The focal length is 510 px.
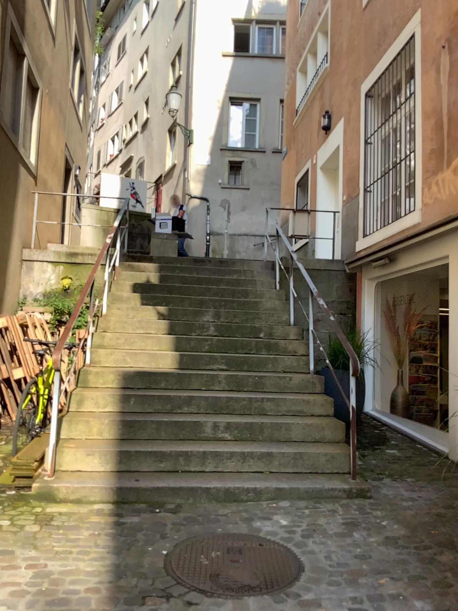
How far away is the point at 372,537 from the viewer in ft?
9.79

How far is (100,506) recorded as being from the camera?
130 inches

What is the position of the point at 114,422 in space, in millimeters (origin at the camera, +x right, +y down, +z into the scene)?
(-960, 987, 4211)

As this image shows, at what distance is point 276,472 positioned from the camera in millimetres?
3877

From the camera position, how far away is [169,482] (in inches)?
143

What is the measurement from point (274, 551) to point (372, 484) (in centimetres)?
138

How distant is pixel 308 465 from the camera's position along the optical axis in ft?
12.9

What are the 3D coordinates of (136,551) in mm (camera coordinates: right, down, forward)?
(-509, 1341, 2744)

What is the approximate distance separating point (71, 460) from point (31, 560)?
1188 mm

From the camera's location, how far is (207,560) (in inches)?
105

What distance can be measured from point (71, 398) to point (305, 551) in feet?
8.37

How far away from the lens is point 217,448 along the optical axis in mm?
4020

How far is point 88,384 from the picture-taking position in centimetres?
477

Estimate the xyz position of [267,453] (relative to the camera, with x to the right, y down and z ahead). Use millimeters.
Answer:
(296, 1191, 4031)

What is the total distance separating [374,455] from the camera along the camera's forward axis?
4.63m
